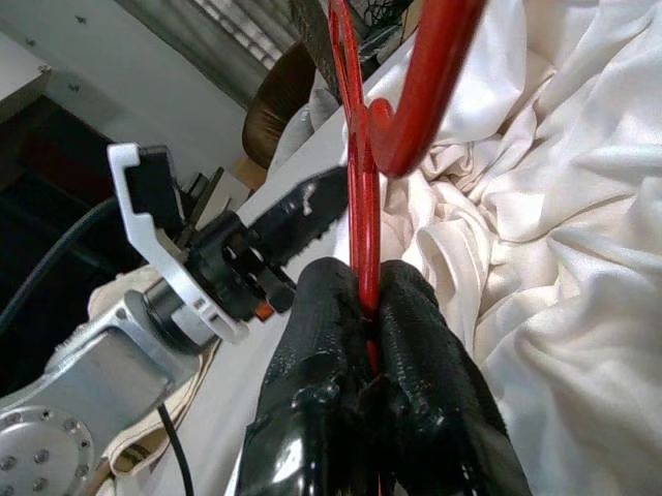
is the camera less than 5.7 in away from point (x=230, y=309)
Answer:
no
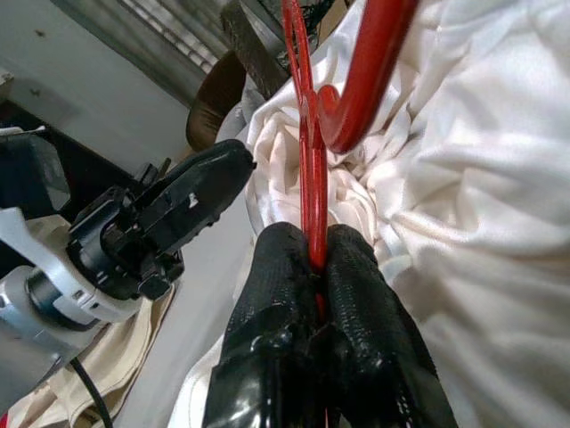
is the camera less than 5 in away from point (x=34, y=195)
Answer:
no
